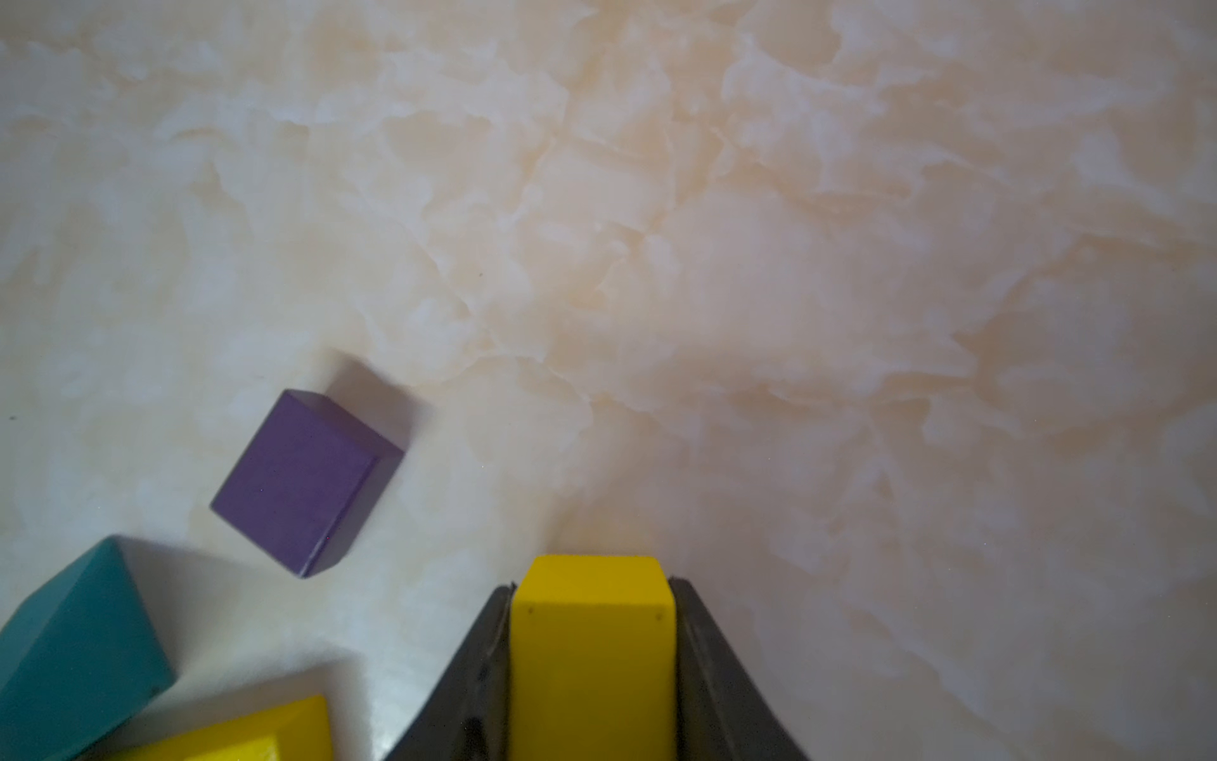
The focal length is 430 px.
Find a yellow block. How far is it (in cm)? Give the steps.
Position in the image: (593, 609)
Opposite edges: (509, 658), (675, 658)
Size in pixels = 675 - 509 = 166 px
True size ≈ 2.9 cm
Distance from the camera = focal length × true size / size in pixels = 430 × 2.9 / 166 = 7.5 cm
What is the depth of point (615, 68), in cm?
12.6
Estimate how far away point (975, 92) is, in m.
0.119
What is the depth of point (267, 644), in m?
0.107
